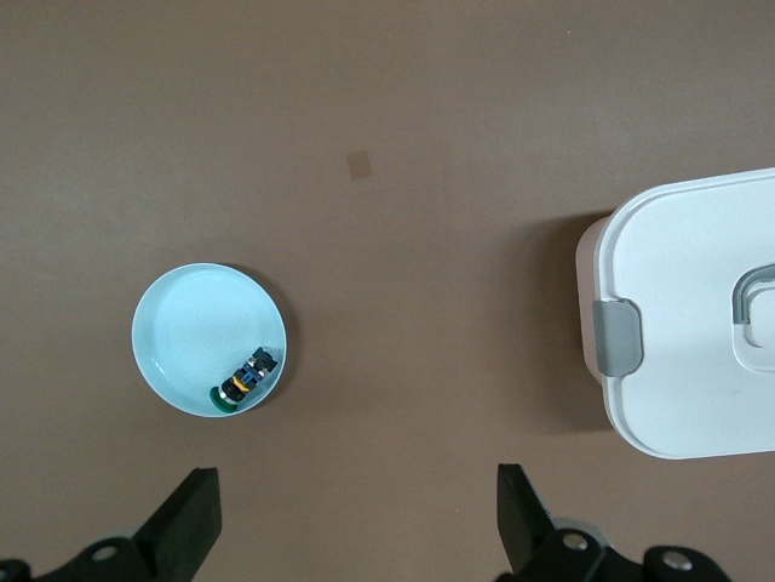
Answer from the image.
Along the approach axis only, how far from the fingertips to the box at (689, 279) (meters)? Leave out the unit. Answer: 0.219
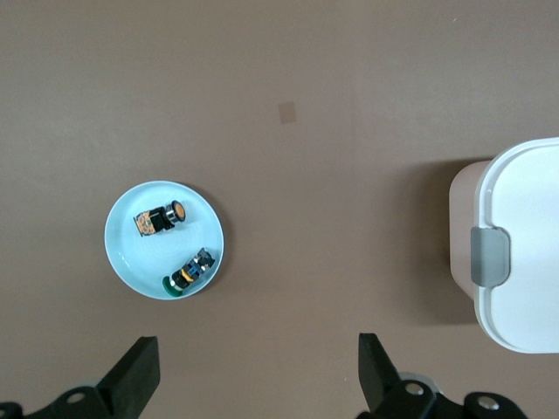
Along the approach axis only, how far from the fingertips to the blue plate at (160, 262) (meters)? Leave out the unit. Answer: 0.369
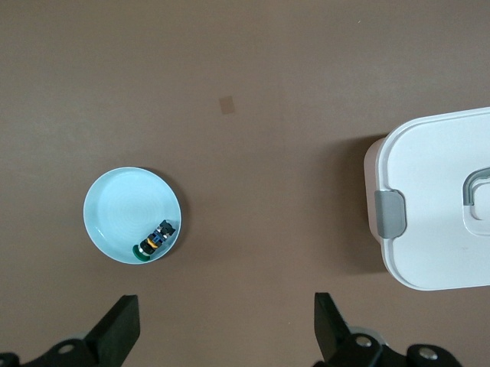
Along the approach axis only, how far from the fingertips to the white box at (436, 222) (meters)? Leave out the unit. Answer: 0.222
